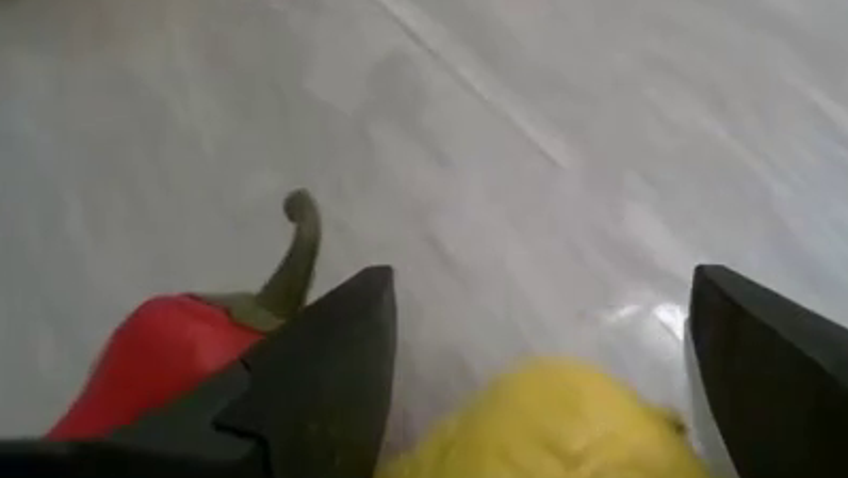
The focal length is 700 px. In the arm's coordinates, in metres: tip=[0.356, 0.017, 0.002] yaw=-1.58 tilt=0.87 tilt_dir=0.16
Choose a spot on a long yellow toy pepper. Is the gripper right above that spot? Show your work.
Long yellow toy pepper: at (546, 466)
Spot straight below the gripper: (550, 328)
Offset right in the image: about 0.000 m
Offset up in the image: about -0.025 m
Image right, in the arm's axes = (cos(yaw), sin(yaw)) = (cos(-1.58), sin(-1.58)) = (-0.009, -1.000)
Image up, in the arm's axes = (-sin(yaw), cos(yaw)) = (1.000, -0.009)
Move = offset right * image right + offset up * image up = 0.000 * (-0.009, -1.000) + (-0.025) * (1.000, -0.009) = (-0.025, 0.000) m
Goal = tip + move = (0.356, 0.017) + (-0.025, 0.000) = (0.331, 0.017) m
Distance to move = sqrt((-0.025)^2 + 0.000^2) = 0.025 m
Lined up (within 0.02 m)? 0.025 >= 0.02, so no
